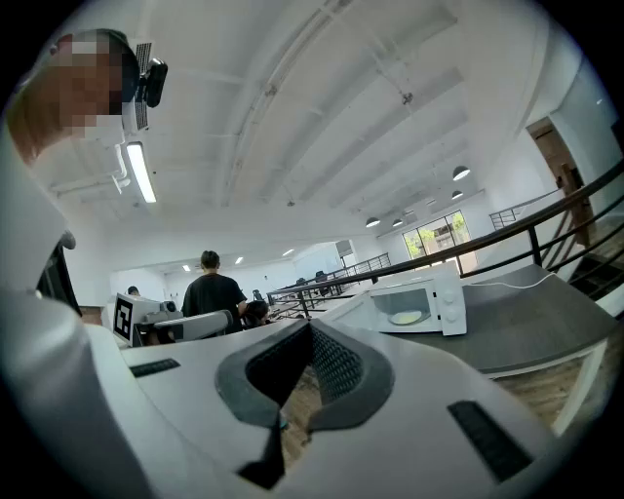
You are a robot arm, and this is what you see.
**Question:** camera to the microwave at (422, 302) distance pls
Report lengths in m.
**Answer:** 0.695 m or so.

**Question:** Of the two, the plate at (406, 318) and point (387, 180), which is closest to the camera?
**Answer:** It's the plate at (406, 318).

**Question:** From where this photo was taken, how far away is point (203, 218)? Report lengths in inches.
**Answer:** 133.2 in, roughly.

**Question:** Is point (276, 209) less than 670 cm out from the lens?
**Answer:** Yes

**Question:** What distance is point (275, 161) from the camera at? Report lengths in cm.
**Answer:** Somewhere near 312.7 cm.

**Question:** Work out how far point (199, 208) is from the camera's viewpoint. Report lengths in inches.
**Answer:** About 132.5 in.

